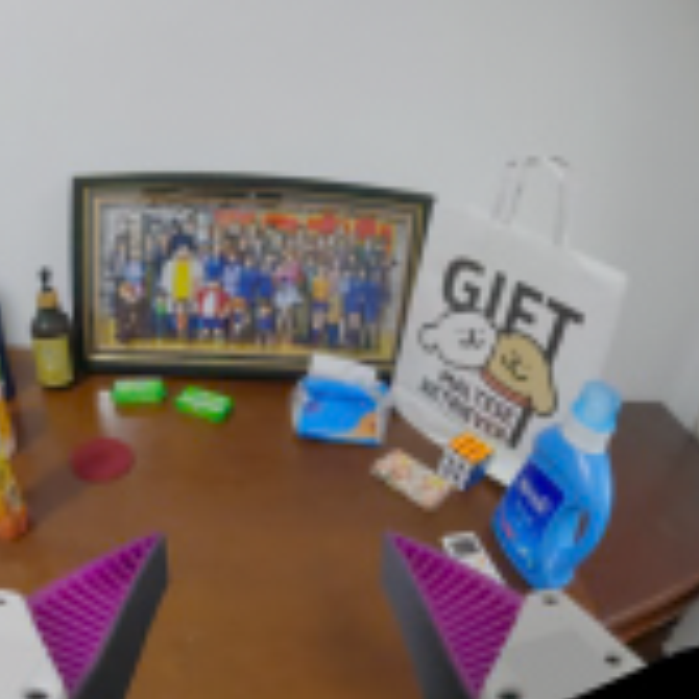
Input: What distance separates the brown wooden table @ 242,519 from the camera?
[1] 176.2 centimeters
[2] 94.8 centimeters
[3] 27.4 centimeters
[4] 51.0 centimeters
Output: 4
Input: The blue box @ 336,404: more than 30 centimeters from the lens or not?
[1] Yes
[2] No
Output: 1
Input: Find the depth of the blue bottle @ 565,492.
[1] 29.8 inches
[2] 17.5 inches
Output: 2
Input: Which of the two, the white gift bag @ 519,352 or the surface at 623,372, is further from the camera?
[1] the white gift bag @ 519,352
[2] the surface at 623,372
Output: 2
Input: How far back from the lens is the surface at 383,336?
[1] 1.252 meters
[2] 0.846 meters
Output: 2
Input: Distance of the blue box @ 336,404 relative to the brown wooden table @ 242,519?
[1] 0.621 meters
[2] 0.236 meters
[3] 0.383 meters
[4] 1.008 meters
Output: 2
